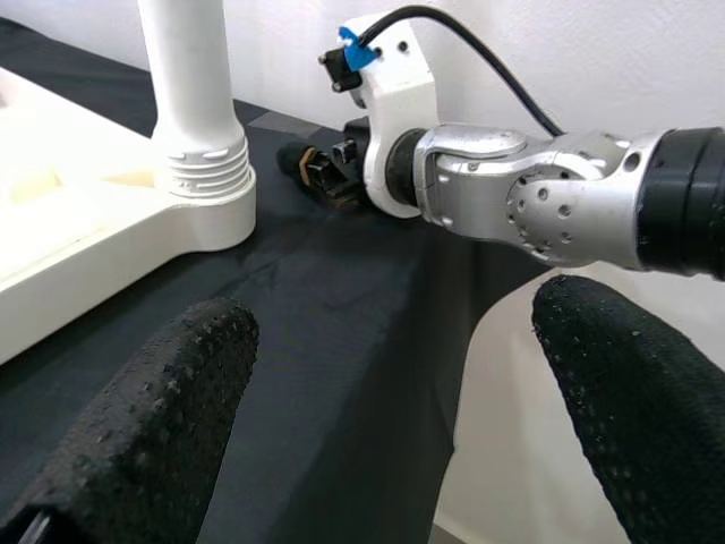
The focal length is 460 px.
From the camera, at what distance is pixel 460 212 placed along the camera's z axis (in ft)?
0.852

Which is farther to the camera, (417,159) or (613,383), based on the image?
(417,159)

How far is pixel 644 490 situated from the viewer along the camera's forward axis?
6.7 centimetres

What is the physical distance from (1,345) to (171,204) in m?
0.117

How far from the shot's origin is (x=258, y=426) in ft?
0.740

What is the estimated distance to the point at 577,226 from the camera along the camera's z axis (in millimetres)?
206

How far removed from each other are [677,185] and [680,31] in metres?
0.205

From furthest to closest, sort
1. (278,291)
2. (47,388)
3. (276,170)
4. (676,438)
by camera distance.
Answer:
(276,170), (278,291), (47,388), (676,438)

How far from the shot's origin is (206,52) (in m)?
0.265

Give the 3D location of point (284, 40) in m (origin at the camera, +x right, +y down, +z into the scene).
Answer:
(-0.081, -0.229, 0.457)

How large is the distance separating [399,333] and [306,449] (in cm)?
9.0

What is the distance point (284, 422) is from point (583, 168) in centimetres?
18.3

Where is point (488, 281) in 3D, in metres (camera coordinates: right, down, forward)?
(0.105, 0.009, 0.397)

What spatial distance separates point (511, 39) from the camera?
35.1cm

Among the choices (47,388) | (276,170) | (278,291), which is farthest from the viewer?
(276,170)

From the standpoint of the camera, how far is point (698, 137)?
177 millimetres

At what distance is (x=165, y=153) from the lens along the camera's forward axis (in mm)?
291

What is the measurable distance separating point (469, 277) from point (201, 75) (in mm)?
237

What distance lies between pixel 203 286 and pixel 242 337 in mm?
217

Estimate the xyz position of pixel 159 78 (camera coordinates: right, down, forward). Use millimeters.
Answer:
(-123, -114, 272)

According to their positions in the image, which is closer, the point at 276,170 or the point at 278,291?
the point at 278,291

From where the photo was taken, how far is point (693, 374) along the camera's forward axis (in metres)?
0.065

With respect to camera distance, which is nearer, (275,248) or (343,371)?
(343,371)
